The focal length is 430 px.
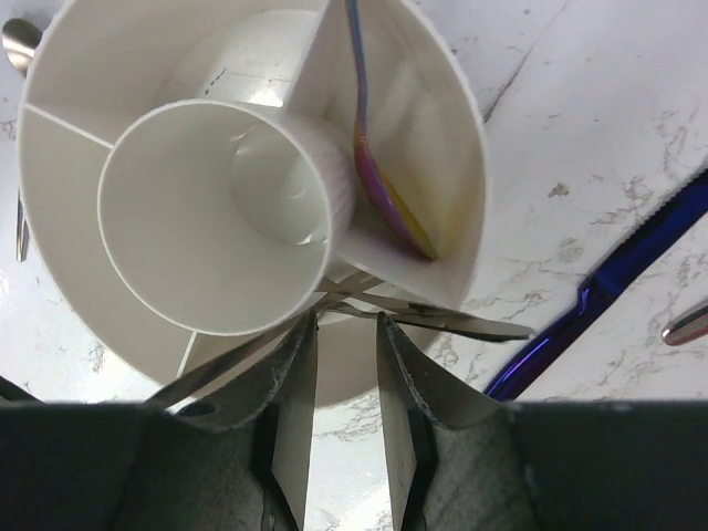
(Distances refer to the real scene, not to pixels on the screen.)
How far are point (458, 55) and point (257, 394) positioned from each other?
0.182m

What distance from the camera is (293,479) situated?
89mm

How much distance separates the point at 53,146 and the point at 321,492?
25.2cm

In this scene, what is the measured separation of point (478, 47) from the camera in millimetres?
198

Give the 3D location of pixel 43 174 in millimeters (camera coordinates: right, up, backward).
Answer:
(-101, 30, -140)

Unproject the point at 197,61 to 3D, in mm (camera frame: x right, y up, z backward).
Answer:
(-66, 87, -183)

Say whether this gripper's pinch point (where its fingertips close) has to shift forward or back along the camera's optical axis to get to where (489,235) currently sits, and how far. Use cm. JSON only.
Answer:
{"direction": "forward", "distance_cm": 7.5}

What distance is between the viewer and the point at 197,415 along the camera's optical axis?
0.071m

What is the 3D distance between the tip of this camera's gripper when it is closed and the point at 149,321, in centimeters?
7.8

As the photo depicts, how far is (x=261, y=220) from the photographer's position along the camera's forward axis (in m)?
0.188

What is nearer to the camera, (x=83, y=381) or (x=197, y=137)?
(x=197, y=137)

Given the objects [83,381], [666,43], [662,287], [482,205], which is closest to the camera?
[482,205]

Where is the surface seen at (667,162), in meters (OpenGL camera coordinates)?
(0.151, 0.050, -0.205)

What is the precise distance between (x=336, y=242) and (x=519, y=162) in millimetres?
136

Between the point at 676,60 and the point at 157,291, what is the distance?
0.234m

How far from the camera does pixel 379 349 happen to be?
136 millimetres

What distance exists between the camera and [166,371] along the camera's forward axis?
158 millimetres

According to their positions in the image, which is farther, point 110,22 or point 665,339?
point 665,339

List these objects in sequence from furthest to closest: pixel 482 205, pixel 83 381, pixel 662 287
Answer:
pixel 83 381 > pixel 662 287 > pixel 482 205

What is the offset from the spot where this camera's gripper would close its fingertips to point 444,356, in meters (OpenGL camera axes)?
(0.055, -0.031, -0.098)

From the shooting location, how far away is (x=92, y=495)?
0.100 ft

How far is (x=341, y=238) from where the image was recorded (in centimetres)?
12.2

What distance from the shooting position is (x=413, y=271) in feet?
0.477

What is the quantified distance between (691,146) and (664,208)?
0.099ft

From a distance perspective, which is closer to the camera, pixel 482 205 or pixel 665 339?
pixel 482 205

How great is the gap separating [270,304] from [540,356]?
17.2cm

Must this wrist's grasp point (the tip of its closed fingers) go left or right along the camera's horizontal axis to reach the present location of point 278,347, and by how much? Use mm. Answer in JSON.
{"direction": "left", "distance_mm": 17}
